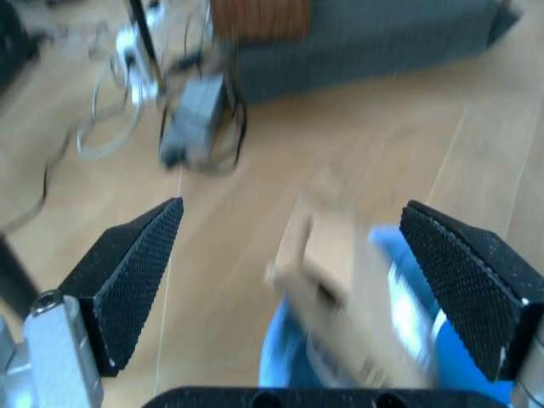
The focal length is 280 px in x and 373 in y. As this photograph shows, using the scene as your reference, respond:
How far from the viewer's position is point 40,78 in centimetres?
118.9

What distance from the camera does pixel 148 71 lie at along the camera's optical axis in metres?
0.902

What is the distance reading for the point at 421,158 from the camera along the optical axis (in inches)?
24.79

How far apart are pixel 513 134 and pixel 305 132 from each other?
0.483 meters

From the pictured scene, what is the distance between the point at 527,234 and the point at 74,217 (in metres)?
0.989

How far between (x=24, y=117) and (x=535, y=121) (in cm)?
160.1

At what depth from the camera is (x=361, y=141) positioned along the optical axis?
0.685 m

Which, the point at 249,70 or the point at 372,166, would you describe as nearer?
the point at 372,166

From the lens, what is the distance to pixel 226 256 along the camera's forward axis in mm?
555

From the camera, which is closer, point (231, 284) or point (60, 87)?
point (231, 284)

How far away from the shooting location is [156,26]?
1.299 m

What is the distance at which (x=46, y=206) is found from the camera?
72.8 centimetres

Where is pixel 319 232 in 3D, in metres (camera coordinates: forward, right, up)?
(0.209, 0.039, -0.015)

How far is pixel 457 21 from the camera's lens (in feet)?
2.474

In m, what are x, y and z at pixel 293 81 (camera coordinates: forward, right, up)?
(0.813, 0.075, 0.278)

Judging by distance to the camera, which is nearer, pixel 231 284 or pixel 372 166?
pixel 231 284

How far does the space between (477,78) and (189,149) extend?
801 millimetres

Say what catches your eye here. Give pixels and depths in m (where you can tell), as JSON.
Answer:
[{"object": "blue bag", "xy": [414, 314]}, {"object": "box", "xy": [340, 290], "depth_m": 0.185}]
